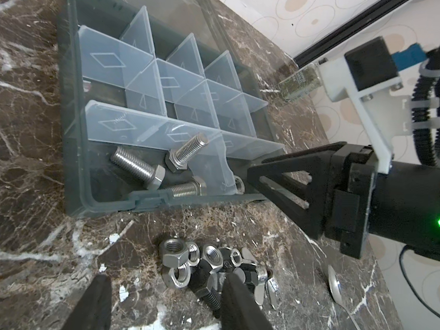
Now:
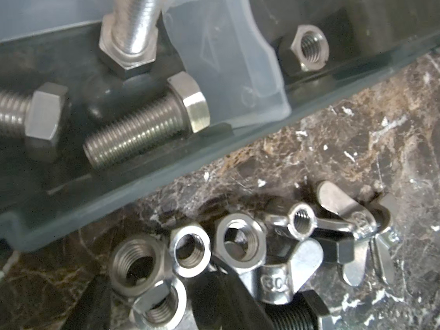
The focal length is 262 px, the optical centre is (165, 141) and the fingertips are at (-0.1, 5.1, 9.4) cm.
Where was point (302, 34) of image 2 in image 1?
[235, 178]
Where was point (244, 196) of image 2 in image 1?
[211, 242]
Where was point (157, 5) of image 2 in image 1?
[198, 151]
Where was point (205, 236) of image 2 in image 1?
[198, 250]
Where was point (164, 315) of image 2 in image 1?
[182, 278]
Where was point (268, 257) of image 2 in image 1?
[223, 268]
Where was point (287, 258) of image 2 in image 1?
[231, 271]
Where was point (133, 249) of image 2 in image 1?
[171, 243]
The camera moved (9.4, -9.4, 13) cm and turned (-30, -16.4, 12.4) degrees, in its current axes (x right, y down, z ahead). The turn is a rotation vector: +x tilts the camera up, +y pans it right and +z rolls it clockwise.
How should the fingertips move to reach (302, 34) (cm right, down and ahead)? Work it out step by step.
Same point in image 1: (235, 178)
Lens distortion: small, but non-square pixels can throw off triangulation
Depth ≈ 13.9 cm
Right of the camera ≈ 7.3 cm
Down from the camera ≈ -5.3 cm
From the fingertips = (right, down, depth) − fingertips = (7.3, -5.3, 13.9) − (-0.1, 5.1, 9.4) = (7.4, -10.4, 4.5) cm
Between the fingers? no
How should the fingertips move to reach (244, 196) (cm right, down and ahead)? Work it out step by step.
Same point in image 1: (211, 242)
Lens distortion: small
Without the rotation = (211, 242) rotated by (30, 16.4, -12.4) degrees = (298, 81)
Parallax in y = 81 − 196 = -115 px
Pixels from centre = 81 − 141 = -60 px
Depth = (focal length × move down − pixels from centre × move ahead) ÷ parallax = (262 × (-9.4) − (-60) × 13) ÷ (-115) = (-2462.8 − (-780)) ÷ (-115) = -1682.8 ÷ (-115) = 14.6 cm
Right of the camera ≈ 4.4 cm
Down from the camera ≈ 2.9 cm
From the fingertips = (right, down, depth) − fingertips = (4.4, 2.9, 14.6) − (-0.1, 5.1, 9.4) = (4.5, -2.2, 5.2) cm
Between the fingers? no
